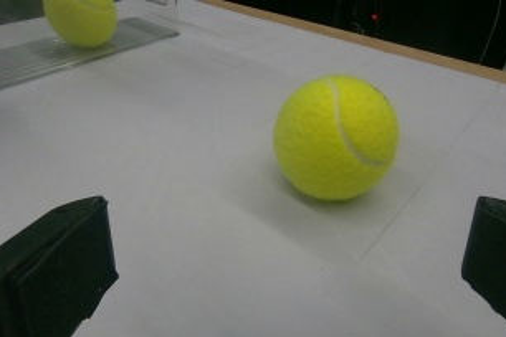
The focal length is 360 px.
(1) How much jaw opening does the tennis ball at <336, 126> require? Answer in a sentence.
Solution: It measures about 62mm.
